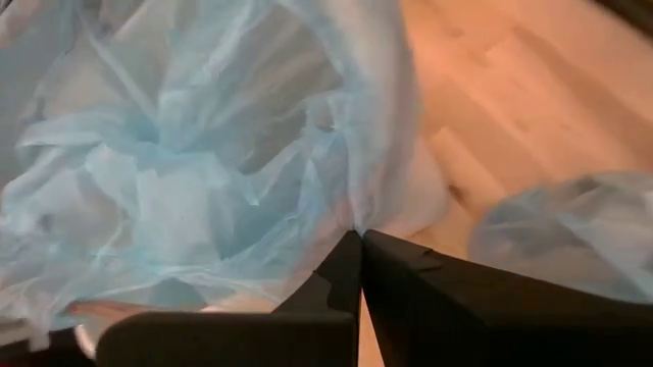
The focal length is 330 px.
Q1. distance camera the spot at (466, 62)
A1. 385 mm.

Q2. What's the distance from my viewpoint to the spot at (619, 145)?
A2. 312 mm.

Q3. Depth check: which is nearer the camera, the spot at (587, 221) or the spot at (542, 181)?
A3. The spot at (587, 221).

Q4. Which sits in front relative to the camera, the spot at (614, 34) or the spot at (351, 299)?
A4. The spot at (351, 299).

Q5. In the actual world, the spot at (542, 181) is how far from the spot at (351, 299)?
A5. 349 mm.

